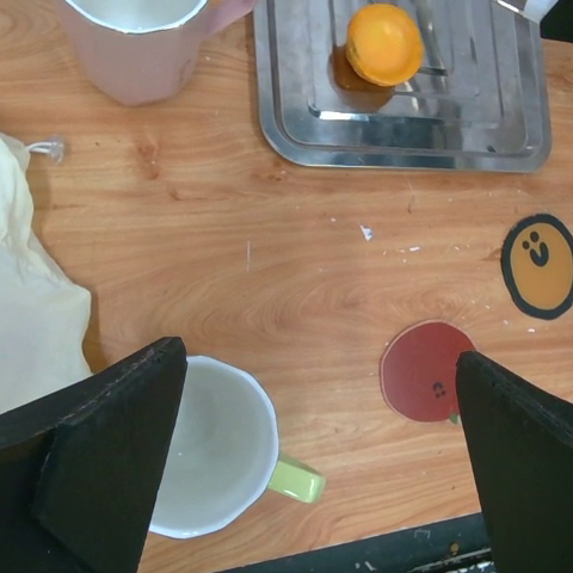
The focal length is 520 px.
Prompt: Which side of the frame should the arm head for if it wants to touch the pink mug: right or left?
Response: left

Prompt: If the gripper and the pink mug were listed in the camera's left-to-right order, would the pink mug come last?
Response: no

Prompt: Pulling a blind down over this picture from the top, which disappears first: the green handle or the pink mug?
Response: the pink mug

